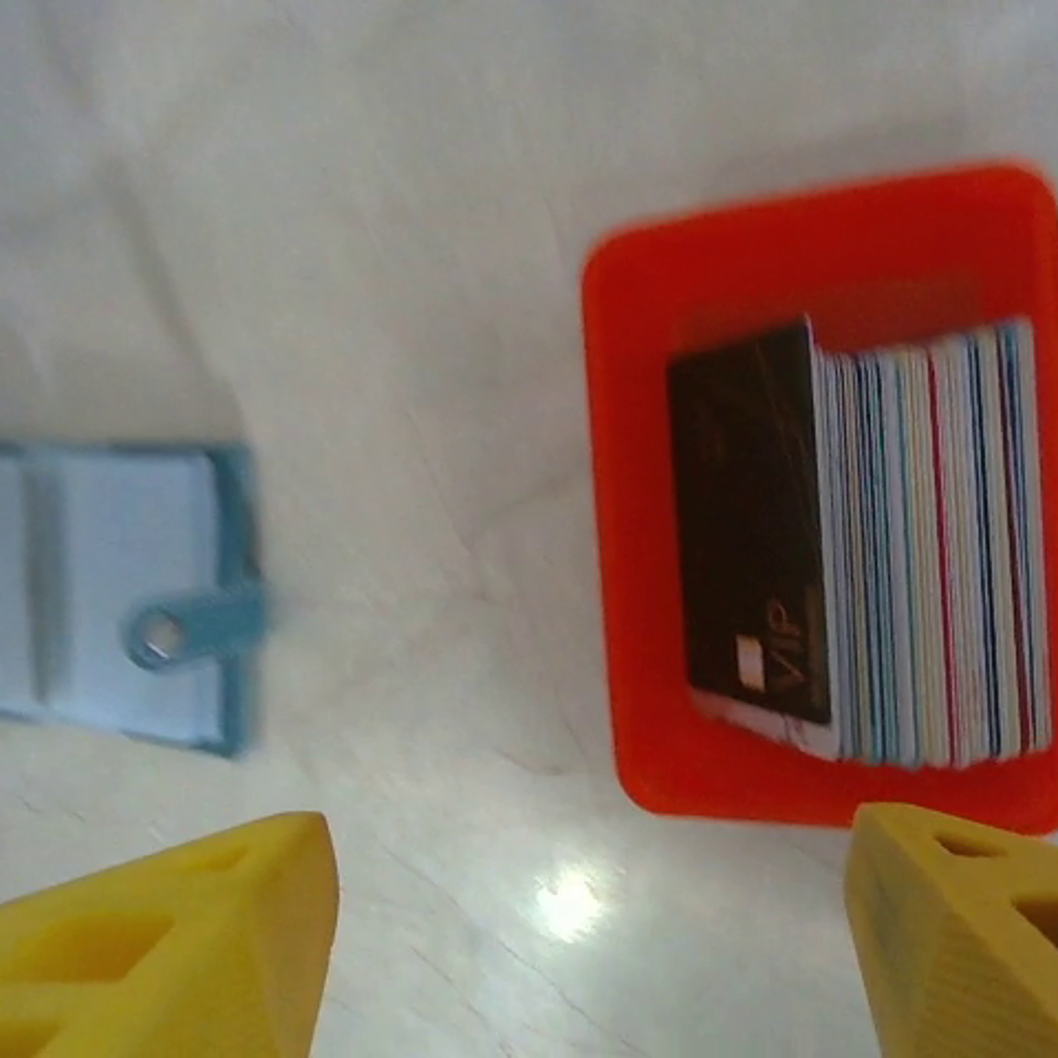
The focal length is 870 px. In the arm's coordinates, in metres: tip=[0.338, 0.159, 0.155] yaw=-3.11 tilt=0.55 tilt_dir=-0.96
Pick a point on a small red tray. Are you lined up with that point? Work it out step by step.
Small red tray: at (629, 532)
Where the gripper would land: (744, 680)
Gap right in the image ≈ -0.028 m
Gap up in the image ≈ 0.034 m
Image right, in the arm's axes = (cos(yaw), sin(yaw)) = (cos(-3.11), sin(-3.11)) = (-1.000, -0.032)
Image up, in the arm's axes = (-sin(yaw), cos(yaw)) = (0.032, -1.000)
Move = gap right × image right + gap up × image up = -0.028 × (-1.000, -0.032) + 0.034 × (0.032, -1.000) = (0.029, -0.033) m
New position = tip + move = (0.338, 0.159) + (0.029, -0.033) = (0.367, 0.126) m
Length of the move = √(0.029² + (-0.033)²) = 0.044 m
Lined up (within 0.02 m)? 0.044 ≥ 0.02, so no
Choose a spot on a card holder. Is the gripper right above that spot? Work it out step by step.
Card holder: at (89, 583)
Where the gripper would land: (744, 680)
Gap right in the image ≈ -0.232 m
Gap up in the image ≈ 0.018 m
Image right, in the arm's axes = (cos(yaw), sin(yaw)) = (cos(-3.11), sin(-3.11)) = (-1.000, -0.032)
Image up, in the arm's axes = (-sin(yaw), cos(yaw)) = (0.032, -1.000)
Move = gap right × image right + gap up × image up = -0.232 × (-1.000, -0.032) + 0.018 × (0.032, -1.000) = (0.233, -0.011) m
New position = tip + move = (0.338, 0.159) + (0.233, -0.011) = (0.571, 0.148) m
Length of the move = √(0.233² + (-0.011)²) = 0.233 m
Lined up (within 0.02 m)? 0.233 ≥ 0.02, so no
